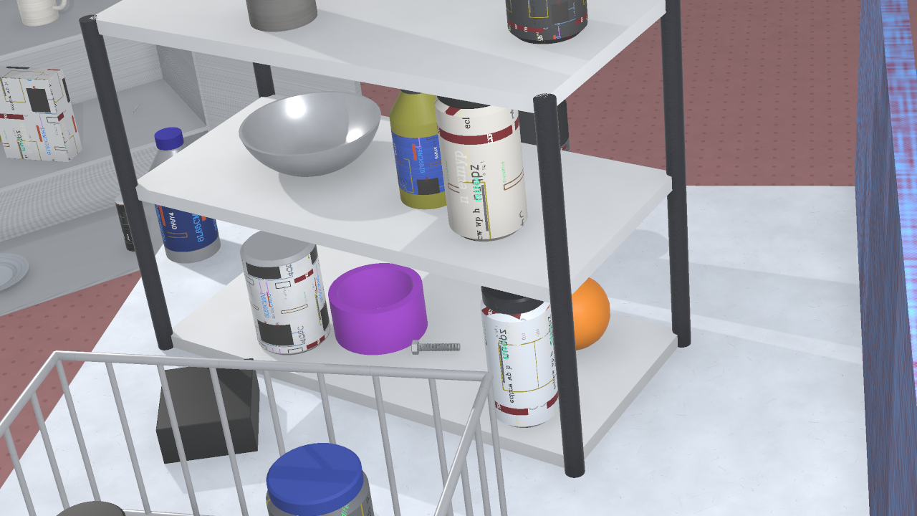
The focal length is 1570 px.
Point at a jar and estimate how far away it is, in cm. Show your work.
Pixel: (481, 168)
Edge pixels: (443, 170), (522, 162)
Apparent span = sqrt((522 - 443)^2 + (170 - 162)^2) = 79 px
Real span: about 6.8 cm
Depth = focal length * real span / apparent span = 1570 * 6.8 / 79 = 135.1 cm
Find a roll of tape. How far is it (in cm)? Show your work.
Pixel: (379, 322)
Edge pixels: (331, 316), (424, 301)
Apparent span = sqrt((424 - 331)^2 + (316 - 301)^2) = 94 px
Real span: about 9.2 cm
Depth = focal length * real span / apparent span = 1570 * 9.2 / 94 = 153.7 cm
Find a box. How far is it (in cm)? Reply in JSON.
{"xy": [205, 415], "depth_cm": 143.6}
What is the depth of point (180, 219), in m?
1.726
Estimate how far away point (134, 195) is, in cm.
151.7
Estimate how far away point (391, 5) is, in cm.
138.2
